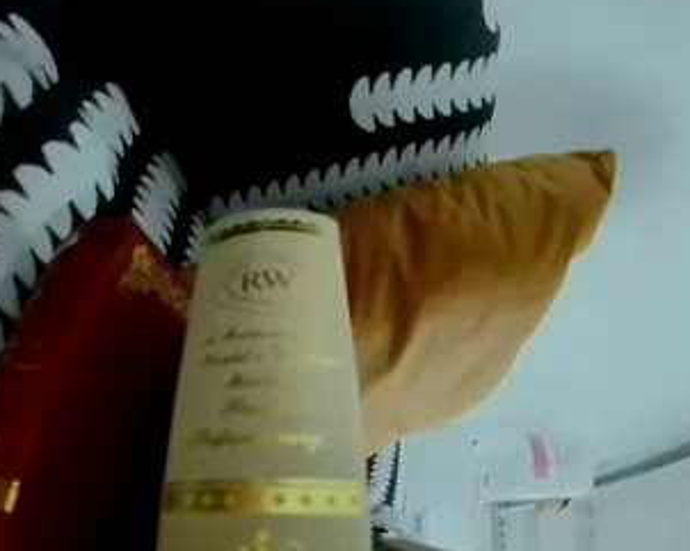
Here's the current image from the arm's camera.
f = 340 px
Input: Assess if the book at pixel 261,382 is at a larger distance from the camera than the spot at 213,289. Yes or no?
Output: no
Input: Along the viewing direction, how far away is the orange cushion at pixel 462,277? (Unit: millimetres) A rough figure will do. Number only.
Output: 264
Input: how much further is the spot at 503,538 than the spot at 124,147 from the cam
(Unit: millimetres) A rough figure will do. Number only.
Output: 801
Input: Which is closer to where the photo was taken from, the spot at 126,113 or the spot at 439,110?
Output: spot at 126,113
Input: Distance of the spot at 362,273 from the lens? (Unit: millimetres) A rough figure will do. Number only.
Output: 251
Input: Can you tell how far the spot at 432,307 is from the camera? (Unit: millimetres) A rough figure will do. Number only.
Output: 268
Input: Q: distance between the spot at 126,113 and the orange cushion at pixel 462,277? (Unit: millimetres) A rough figure will do. Number only.
Output: 265
